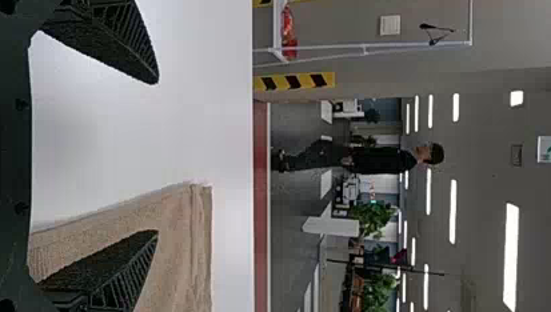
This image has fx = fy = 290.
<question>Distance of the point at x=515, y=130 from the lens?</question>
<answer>about 338.4 cm</answer>
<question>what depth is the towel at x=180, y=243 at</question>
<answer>about 36.2 cm</answer>
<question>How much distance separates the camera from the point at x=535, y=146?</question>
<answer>about 297.3 cm</answer>
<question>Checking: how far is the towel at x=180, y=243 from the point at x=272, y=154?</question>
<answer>about 297.8 cm</answer>
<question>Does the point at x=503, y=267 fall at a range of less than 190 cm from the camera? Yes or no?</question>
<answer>no</answer>
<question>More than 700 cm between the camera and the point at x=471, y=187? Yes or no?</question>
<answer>no</answer>
